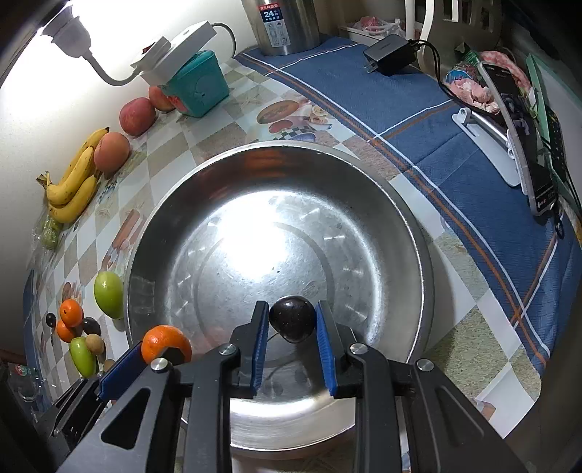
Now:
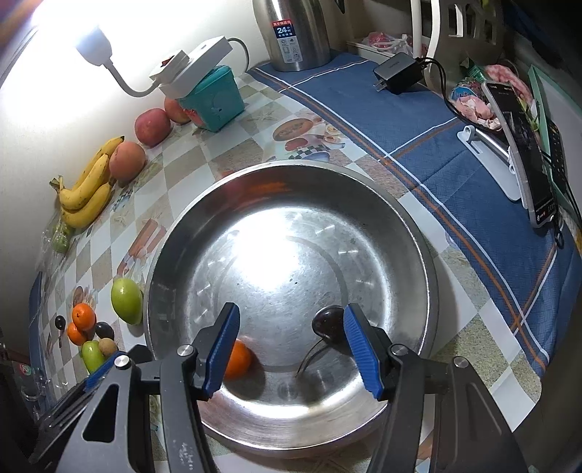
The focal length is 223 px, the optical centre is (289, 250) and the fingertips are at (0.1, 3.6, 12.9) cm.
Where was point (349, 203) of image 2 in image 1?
[335, 185]
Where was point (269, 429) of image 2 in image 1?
[252, 428]
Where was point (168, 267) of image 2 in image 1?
[148, 258]
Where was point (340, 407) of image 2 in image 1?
[327, 406]
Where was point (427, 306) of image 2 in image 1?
[422, 297]
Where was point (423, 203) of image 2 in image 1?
[416, 186]
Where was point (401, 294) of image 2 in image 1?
[392, 284]
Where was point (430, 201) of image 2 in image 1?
[423, 183]
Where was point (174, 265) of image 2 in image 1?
[154, 256]
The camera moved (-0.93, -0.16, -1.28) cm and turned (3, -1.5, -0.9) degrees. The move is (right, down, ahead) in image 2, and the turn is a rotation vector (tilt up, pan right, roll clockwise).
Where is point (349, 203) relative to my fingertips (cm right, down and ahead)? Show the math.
Match in image 1: (335, 185)
Lens distortion: small
Without the rotation = (335, 185) rotated by (-3, 1.5, 0.9) degrees = (341, 198)
Shift in x = 341 - 349 = -8 px, too small to triangulate
Depth ≈ 17.8 cm
Right of the camera ≈ 4.9 cm
Down from the camera ≈ -3.9 cm
Offset = (right, down, depth) - fingertips = (4.9, -3.9, 17.8) - (0.1, 3.6, 12.9) = (4.8, -7.5, 4.9) cm
Would the fingertips close on that exact spot? no
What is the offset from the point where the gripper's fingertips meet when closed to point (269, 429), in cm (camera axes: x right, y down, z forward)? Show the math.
Match in image 1: (252, 428)
Lens distortion: significant, but it mostly cancels in the depth
Without the rotation = (252, 428) rotated by (-3, 1.5, 0.9) degrees = (253, 447)
Shift in y = 447 - 429 = 18 px
Pixels from centre = 447 - 250 = 197 px
Depth = (focal length * move down - pixels from centre * move ahead) / shift = (223 * (-0.16) - 197 * (-1.28)) / 18 = (-35.68 - (-252.16)) / 18 = 216.48 / 18 = 12.0 cm
Right of the camera ≈ -1.4 cm
Down from the camera ≈ 12.6 cm
Offset = (right, down, depth) - fingertips = (-1.4, 12.6, 12.0) - (0.1, 3.6, 12.9) = (-1.5, 9.0, -0.9) cm
Would the fingertips close on that exact spot? no
